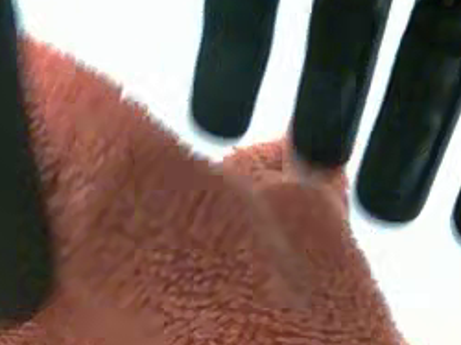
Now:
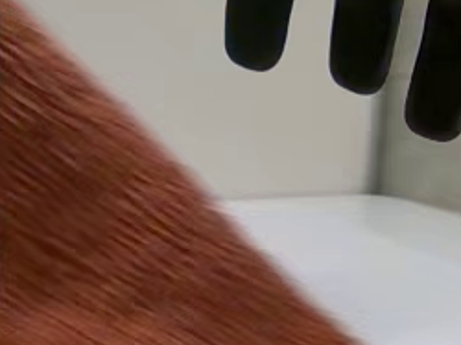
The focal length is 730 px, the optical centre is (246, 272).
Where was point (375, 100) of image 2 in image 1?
out of view
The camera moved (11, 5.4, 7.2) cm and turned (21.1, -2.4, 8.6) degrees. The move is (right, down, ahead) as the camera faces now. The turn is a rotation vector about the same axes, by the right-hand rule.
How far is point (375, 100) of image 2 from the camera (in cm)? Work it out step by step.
Match in image 1: out of view, so can't triangulate
Depth by eye ≈ 84.9 cm
